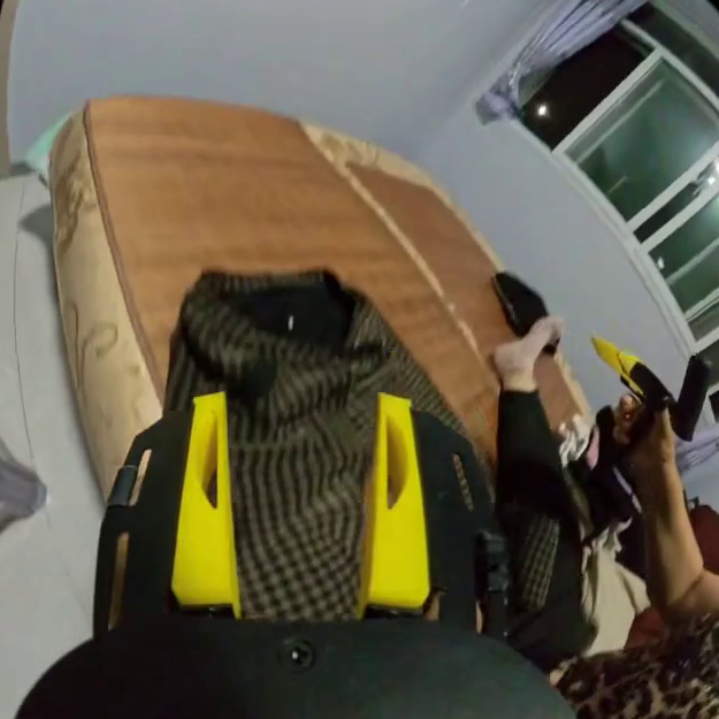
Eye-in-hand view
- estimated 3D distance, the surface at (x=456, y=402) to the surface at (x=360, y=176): 41.1 inches
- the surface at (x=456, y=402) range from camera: 33.5 inches
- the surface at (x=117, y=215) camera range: 20.5 inches
